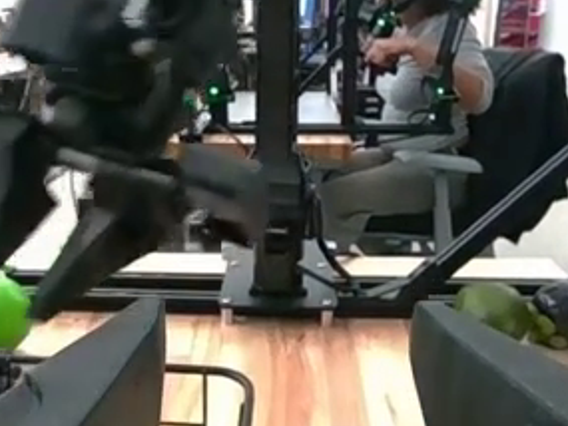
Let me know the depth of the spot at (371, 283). approximately 0.754 m
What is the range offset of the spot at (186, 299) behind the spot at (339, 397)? approximately 0.152 m
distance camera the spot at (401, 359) approximately 0.642 m
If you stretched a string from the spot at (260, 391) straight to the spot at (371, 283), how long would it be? approximately 0.227 m
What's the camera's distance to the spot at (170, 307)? approximately 0.727 m
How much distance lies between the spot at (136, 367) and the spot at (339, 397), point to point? approximately 0.518 m
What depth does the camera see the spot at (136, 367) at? approximately 0.082 m
